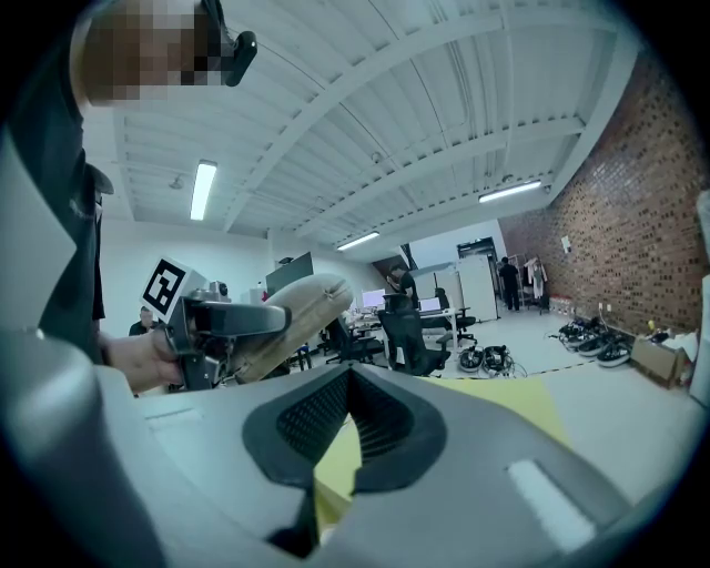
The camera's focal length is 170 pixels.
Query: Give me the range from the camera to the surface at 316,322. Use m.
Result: Roughly 0.168 m.
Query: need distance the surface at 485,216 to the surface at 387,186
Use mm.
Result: Around 2560 mm, point to point.
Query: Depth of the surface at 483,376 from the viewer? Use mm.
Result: Close to 1523 mm.
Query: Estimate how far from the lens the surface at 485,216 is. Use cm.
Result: 306.3 cm, roughly.
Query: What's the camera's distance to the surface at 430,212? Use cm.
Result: Depth: 341.8 cm.
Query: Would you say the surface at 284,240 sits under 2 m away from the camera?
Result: Nope.
